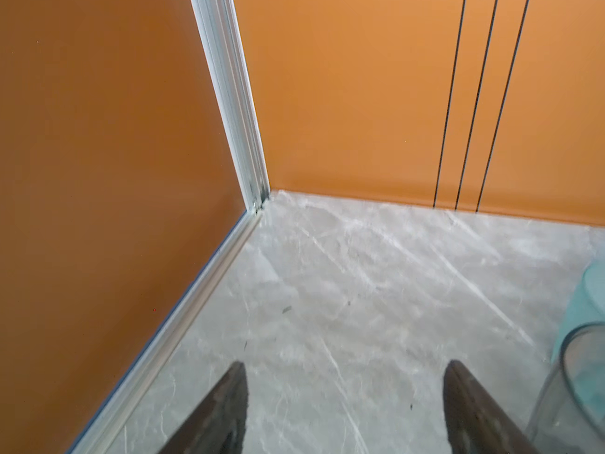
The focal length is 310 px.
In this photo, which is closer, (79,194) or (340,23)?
(79,194)

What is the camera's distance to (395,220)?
495mm

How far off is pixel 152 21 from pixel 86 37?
8.7cm

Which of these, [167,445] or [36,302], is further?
[36,302]

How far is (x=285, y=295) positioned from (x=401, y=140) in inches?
11.31

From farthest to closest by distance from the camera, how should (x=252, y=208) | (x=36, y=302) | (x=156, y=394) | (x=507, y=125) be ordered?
(x=252, y=208), (x=507, y=125), (x=156, y=394), (x=36, y=302)

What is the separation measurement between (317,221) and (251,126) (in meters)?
0.196

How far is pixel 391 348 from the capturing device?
34.5cm

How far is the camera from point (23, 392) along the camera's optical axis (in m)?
0.312

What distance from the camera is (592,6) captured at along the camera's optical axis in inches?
11.84

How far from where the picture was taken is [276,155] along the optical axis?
588 mm

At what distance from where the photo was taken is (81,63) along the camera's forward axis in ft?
1.040

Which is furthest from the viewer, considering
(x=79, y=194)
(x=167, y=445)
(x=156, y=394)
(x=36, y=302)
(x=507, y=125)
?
(x=507, y=125)

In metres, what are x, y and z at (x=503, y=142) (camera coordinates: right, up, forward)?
(0.305, 0.119, 0.428)

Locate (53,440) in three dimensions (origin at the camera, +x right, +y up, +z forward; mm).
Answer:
(-223, -181, 340)

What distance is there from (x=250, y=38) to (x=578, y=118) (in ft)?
1.593

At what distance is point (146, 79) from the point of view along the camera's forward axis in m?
0.382

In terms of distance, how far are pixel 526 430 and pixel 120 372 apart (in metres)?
0.416

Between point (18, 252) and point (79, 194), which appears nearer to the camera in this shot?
point (18, 252)

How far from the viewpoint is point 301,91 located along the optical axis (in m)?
0.495

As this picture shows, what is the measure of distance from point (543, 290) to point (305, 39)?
17.91 inches

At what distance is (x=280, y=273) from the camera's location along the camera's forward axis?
0.449 metres

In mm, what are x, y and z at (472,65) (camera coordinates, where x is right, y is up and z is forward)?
(231, 206, 384)
